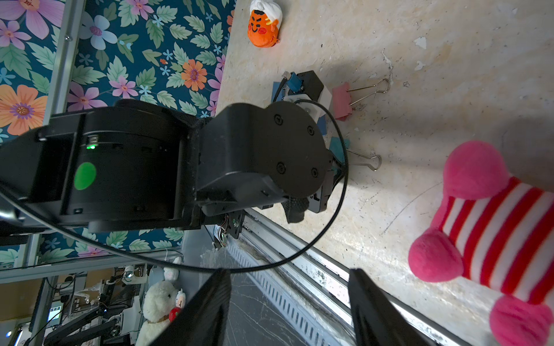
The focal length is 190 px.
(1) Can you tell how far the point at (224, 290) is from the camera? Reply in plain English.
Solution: 88 mm.
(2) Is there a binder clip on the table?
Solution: Yes, there is a binder clip on the table near the other robot arm's gripper.
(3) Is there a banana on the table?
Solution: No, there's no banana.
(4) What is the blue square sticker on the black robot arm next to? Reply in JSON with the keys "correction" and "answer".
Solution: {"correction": "The sticker on the black robot arm is green and round, not blue and square.", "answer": "It is next to a small glowing green light."}
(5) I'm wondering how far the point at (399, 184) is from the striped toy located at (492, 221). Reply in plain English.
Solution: It's about 105 mm.
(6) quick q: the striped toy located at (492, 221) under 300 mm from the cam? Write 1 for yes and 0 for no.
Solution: 1
